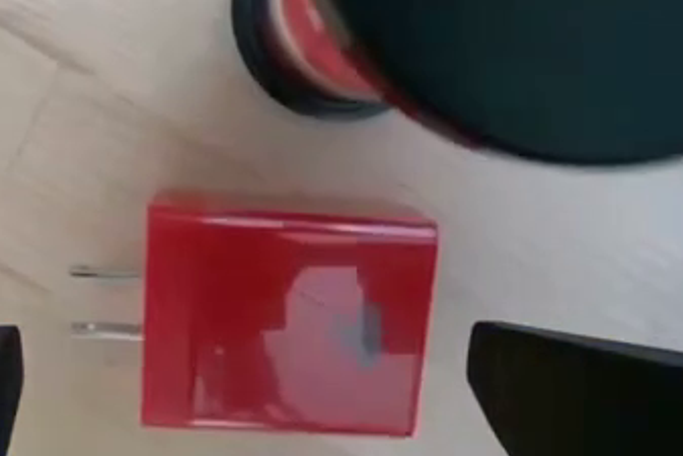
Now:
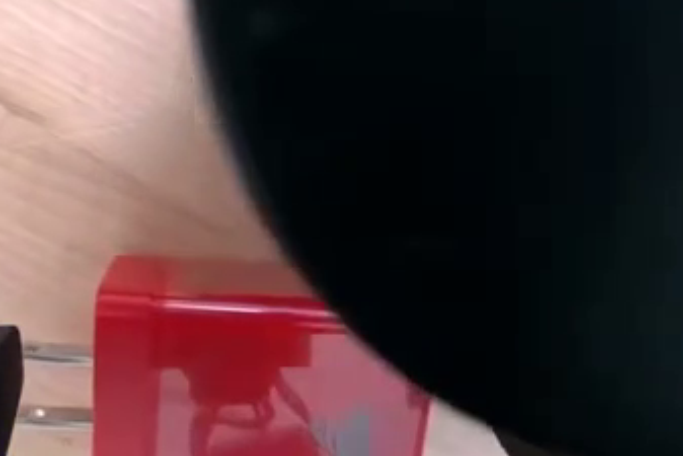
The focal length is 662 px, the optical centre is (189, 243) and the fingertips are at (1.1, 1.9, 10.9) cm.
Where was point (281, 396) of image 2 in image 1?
[300, 299]
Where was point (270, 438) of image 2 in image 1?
[291, 338]
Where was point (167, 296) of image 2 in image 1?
[208, 214]
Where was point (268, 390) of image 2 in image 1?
[288, 295]
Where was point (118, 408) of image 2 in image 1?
[166, 314]
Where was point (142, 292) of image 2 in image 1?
[187, 211]
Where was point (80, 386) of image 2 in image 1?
[131, 298]
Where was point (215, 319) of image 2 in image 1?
[247, 233]
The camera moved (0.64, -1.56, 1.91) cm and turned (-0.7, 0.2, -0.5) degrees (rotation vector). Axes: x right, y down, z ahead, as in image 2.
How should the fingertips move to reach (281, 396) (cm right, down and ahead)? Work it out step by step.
Same point in image 1: (300, 299)
Lens distortion: small
With the camera's turn undone = (300, 299) rotated by (0.7, -0.2, 0.5) degrees = (297, 292)
Parallax in y = 292 − 396 = -104 px
Pixels from centre = 292 − 243 = 49 px
Depth = (focal length × move down − pixels from centre × move ahead) / parallax = (662 × (-1.56) − 49 × 1.91) / (-104) = (-1032.72 − 93.59) / (-104) = -1126.31 / (-104) = 10.8 cm
Right of the camera = (x − centre x) × depth / focal length = (281 − 189) × 10.8 / 662 = 1.5 cm
Down from the camera = (y − centre y) × depth / focal length = (396 − 243) × 10.8 / 662 = 2.5 cm
From the fingertips = (right, down, depth) − fingertips = (1.5, 2.5, 10.8) − (1.1, 1.9, 10.9) = (0.4, 0.6, -0.1) cm
Between the fingers? yes
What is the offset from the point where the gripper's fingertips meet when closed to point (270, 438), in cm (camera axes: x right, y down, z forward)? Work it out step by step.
Same point in image 1: (291, 338)
Lens distortion: small
With the camera's turn undone = (291, 338) rotated by (0.7, -0.2, 0.5) degrees = (288, 331)
Parallax in y = 331 − 438 = -107 px
Pixels from centre = 331 − 243 = 88 px
Depth = (focal length × move down − pixels from centre × move ahead) / parallax = (662 × (-1.56) − 88 × 1.91) / (-107) = (-1032.72 − 168.08) / (-107) = -1200.8 / (-107) = 11.2 cm
Right of the camera = (x − centre x) × depth / focal length = (270 − 189) × 11.2 / 662 = 1.4 cm
Down from the camera = (y − centre y) × depth / focal length = (438 − 243) × 11.2 / 662 = 3.3 cm
From the fingertips = (right, down, depth) − fingertips = (1.4, 3.3, 11.2) − (1.1, 1.9, 10.9) = (0.3, 1.4, 0.3) cm
Between the fingers? maybe
